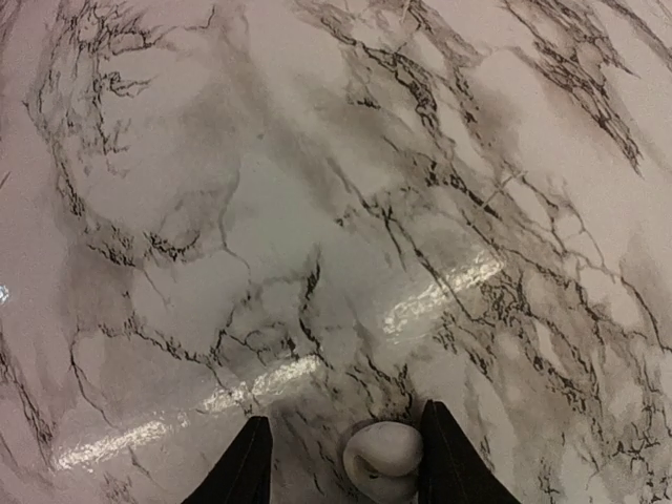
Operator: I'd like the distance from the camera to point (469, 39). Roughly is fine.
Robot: 0.12 m
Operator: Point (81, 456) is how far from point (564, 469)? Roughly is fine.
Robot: 0.18 m
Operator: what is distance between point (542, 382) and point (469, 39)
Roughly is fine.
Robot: 0.13 m
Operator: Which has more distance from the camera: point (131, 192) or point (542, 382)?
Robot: point (131, 192)
